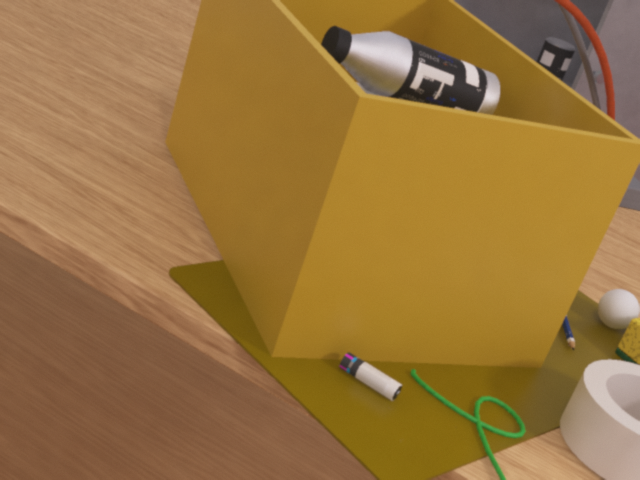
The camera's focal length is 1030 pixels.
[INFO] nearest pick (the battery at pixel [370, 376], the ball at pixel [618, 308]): the battery
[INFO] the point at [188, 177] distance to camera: 101 cm
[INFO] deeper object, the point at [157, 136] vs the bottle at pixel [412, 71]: the point at [157, 136]
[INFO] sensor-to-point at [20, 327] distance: 197 cm
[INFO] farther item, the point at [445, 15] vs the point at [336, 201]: the point at [445, 15]
